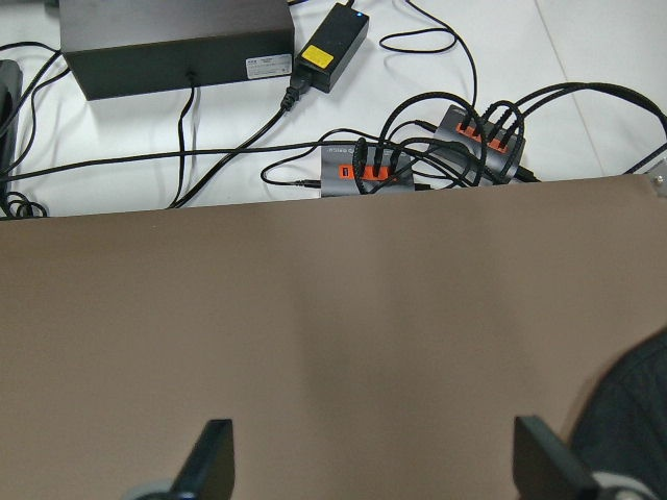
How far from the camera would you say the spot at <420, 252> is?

About 39.2 centimeters

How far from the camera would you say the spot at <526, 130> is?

About 54.3 centimeters

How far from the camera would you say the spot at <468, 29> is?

About 59.0 centimeters

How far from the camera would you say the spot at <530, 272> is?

About 39.8 centimeters

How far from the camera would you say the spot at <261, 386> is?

About 33.6 centimeters

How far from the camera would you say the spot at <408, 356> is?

About 35.6 centimeters

